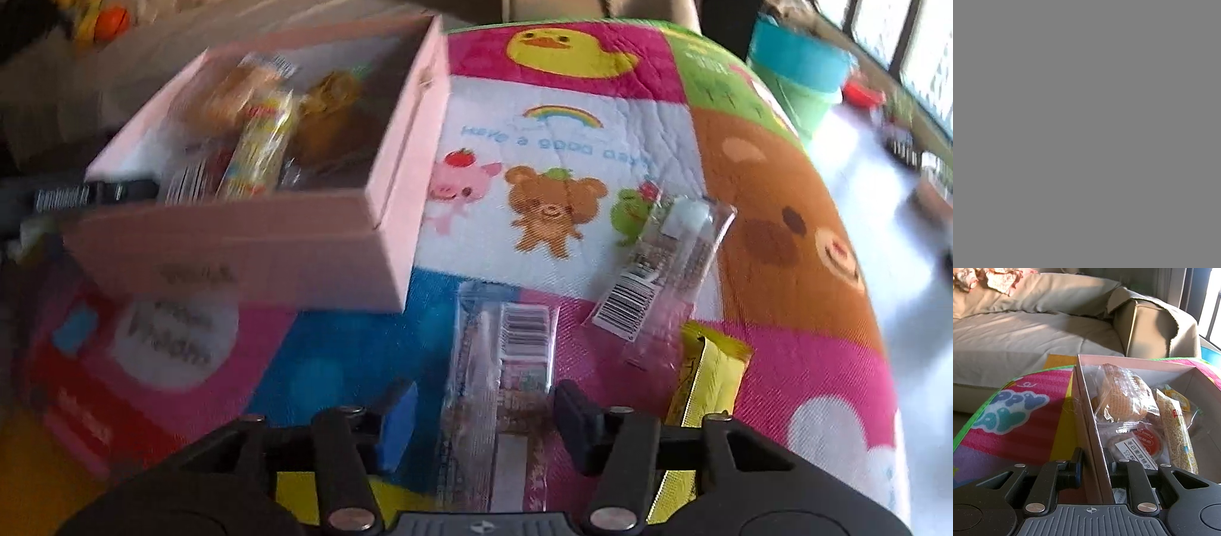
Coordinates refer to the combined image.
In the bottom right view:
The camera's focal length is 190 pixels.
**Question:** So how far is the beige sofa @ (989, 341) from the round red-labelled packet @ (1149, 439)? Measure in centimeters. No need to be exact.
**Answer:** 73

**Question:** what depth is the bright play mat @ (1019, 417) at
Measure in centimeters. No need to be exact.
**Answer:** 23

**Question:** How far does the bright play mat @ (1019, 417) sit from the long grain bar @ (1176, 432)? Measure in centimeters. No need to be exact.
**Answer:** 19

**Question:** Work out which of the surface at (1160, 311) and the round red-labelled packet @ (1149, 439) is closer to the camera.
**Answer:** round red-labelled packet @ (1149, 439)

